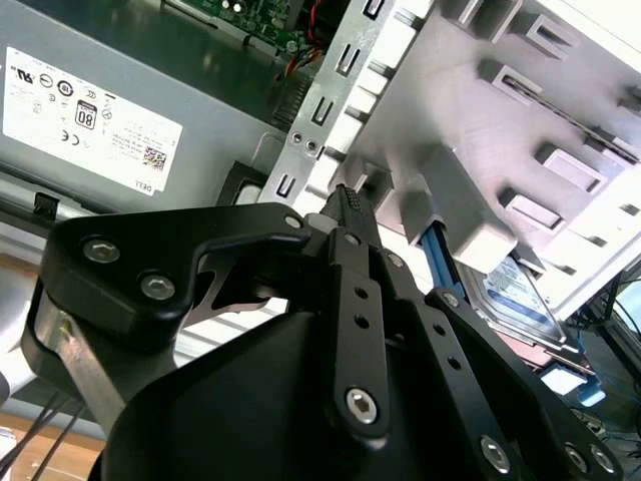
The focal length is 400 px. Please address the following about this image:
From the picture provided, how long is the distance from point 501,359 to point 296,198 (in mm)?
114

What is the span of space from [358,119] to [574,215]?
0.220m

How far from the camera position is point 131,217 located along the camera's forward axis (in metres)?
0.087

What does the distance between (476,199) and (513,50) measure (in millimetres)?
135

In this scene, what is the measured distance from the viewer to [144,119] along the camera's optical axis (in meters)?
0.180

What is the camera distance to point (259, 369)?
70mm

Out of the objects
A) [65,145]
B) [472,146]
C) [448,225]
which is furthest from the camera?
[472,146]

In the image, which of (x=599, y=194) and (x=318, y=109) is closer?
(x=318, y=109)

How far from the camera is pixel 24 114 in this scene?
0.592 feet

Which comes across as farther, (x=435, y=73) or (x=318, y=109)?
(x=435, y=73)

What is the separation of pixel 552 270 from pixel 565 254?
0.021 meters

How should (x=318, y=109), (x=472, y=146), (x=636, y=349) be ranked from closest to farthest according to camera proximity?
(x=318, y=109), (x=472, y=146), (x=636, y=349)

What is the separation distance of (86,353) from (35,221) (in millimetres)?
164

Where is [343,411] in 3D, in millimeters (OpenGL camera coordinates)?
(4, -27, -61)

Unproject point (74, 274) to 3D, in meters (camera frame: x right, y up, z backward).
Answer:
(-0.043, -0.006, -0.069)

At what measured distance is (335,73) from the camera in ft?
0.504

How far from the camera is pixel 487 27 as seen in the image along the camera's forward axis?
26.5 centimetres

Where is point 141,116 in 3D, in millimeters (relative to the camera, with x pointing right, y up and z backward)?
(-81, 55, -179)

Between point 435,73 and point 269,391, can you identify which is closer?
point 269,391

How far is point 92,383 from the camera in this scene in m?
0.071

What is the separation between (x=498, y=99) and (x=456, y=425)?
30.8cm

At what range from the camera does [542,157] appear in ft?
1.085

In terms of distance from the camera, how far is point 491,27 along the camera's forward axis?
262mm
